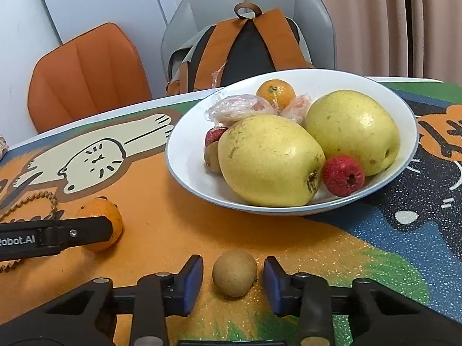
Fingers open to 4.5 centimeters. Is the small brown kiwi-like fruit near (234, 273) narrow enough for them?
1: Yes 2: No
1
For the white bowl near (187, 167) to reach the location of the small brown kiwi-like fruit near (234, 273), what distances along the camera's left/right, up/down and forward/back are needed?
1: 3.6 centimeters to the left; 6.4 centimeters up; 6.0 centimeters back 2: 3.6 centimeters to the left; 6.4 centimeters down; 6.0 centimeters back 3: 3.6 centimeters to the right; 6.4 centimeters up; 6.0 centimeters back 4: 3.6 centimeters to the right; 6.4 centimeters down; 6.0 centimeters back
4
